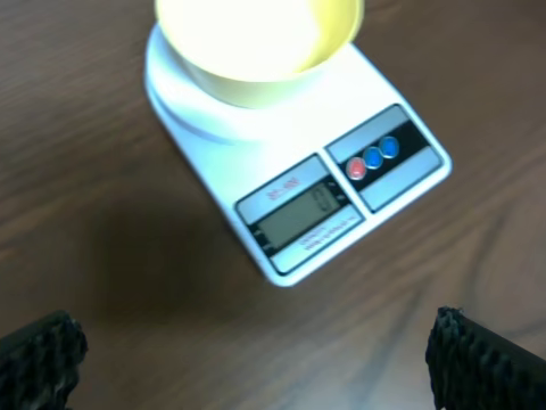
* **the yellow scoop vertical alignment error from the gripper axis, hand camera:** 60 mm up
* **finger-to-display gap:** 152 mm
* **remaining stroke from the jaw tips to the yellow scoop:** 199 mm
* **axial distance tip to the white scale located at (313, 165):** 161 mm
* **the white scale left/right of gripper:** Right
